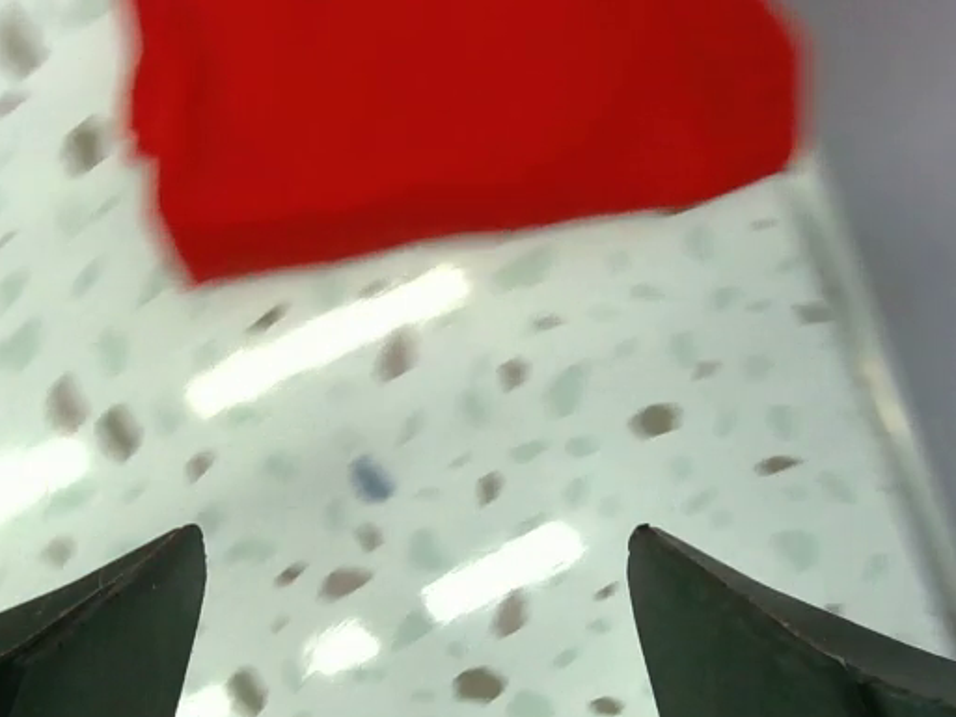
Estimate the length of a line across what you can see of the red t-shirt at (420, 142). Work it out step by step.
Real size ≈ 26.8 cm
Edges: (135, 142), (796, 142)
Size in the image = 796 - 135 = 661 px
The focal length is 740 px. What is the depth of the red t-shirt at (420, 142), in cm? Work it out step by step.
Depth = focal length × real size / size in the image = 740 × 26.8 / 661 = 30.0 cm
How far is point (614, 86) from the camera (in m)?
0.290
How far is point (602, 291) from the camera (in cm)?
30.5
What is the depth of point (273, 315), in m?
0.294
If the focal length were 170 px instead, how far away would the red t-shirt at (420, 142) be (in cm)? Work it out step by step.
Depth = focal length × real size / size in the image = 170 × 26.8 / 661 = 6.9 cm
